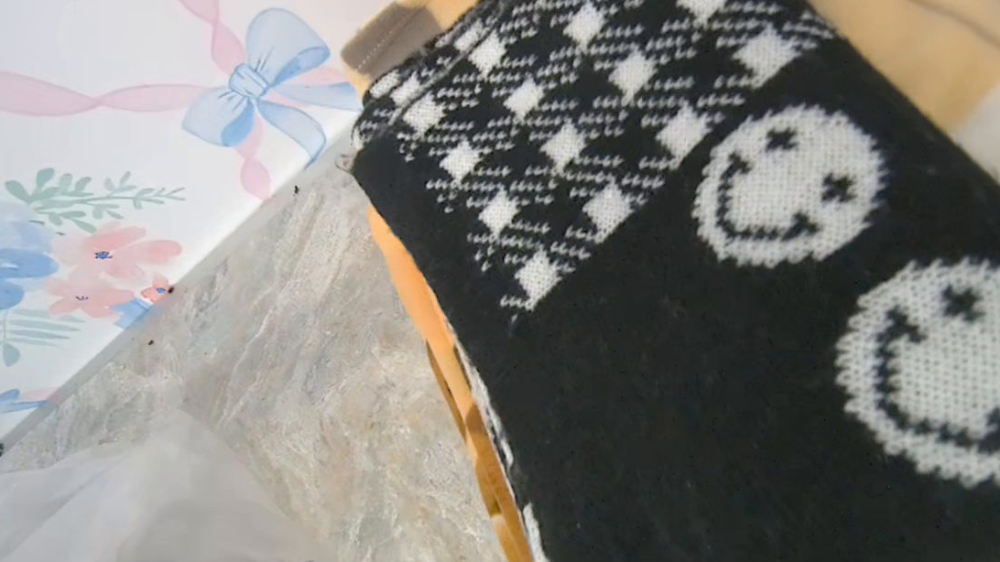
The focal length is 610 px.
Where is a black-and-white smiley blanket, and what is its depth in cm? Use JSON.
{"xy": [825, 383], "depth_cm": 19.1}
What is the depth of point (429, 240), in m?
0.306
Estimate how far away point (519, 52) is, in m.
0.305
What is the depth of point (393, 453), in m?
0.451
